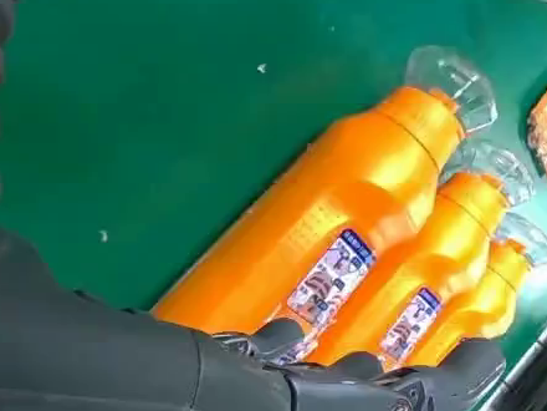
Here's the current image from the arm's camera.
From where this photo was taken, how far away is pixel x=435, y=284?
350mm

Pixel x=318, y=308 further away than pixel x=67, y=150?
yes

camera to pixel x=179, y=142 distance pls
265mm

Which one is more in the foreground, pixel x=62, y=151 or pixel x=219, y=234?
pixel x=62, y=151

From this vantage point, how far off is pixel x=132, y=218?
270mm

